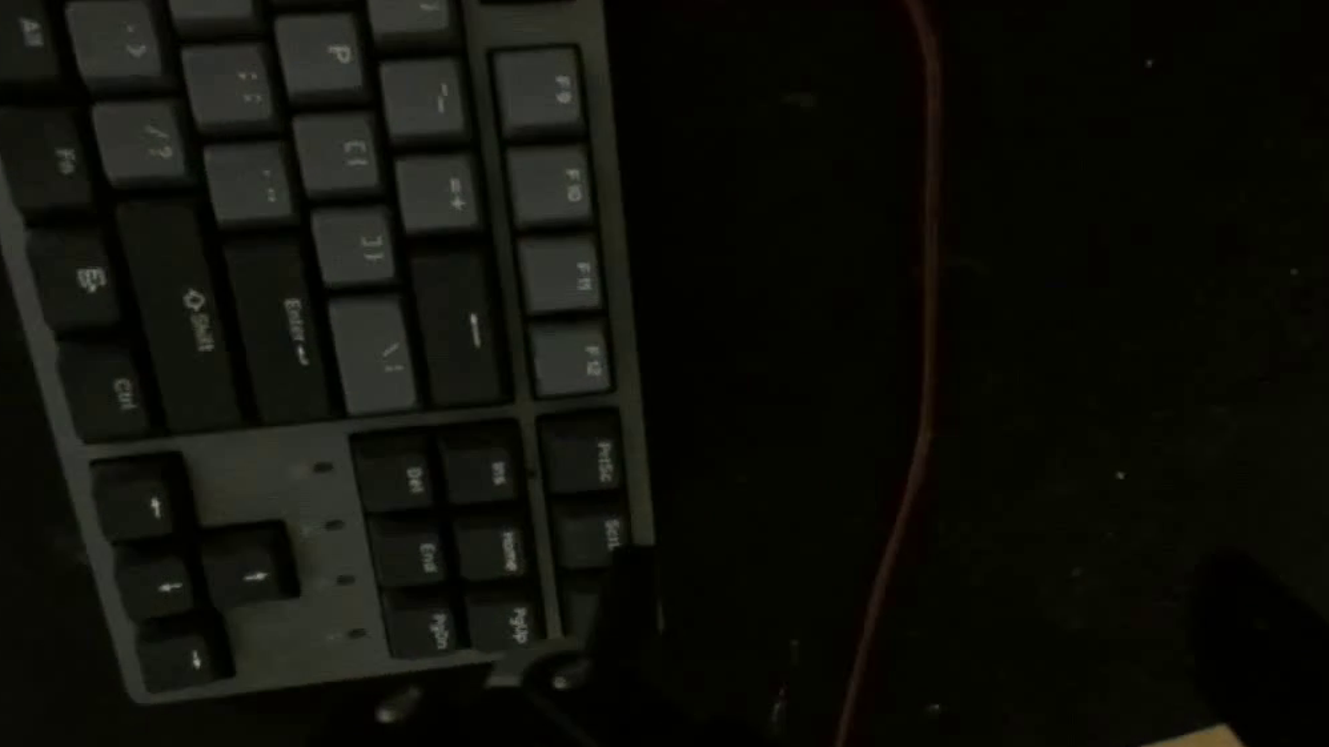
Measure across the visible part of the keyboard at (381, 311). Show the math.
Real size ≈ 12.8 cm
Endpoints: (29, 347), (628, 287)
Apparent size = sqrt((628 - 29)^2 + (347 - 287)^2) = 602 px
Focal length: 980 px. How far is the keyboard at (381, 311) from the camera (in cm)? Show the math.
Depth = focal length * real size / apparent size = 980 * 12.8 / 602 = 20.8 cm
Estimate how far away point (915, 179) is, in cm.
25.7
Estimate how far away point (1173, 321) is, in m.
0.289
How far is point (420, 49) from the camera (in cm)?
19.4
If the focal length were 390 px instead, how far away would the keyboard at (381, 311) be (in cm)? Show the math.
Depth = focal length * real size / apparent size = 390 * 12.8 / 602 = 8.3 cm
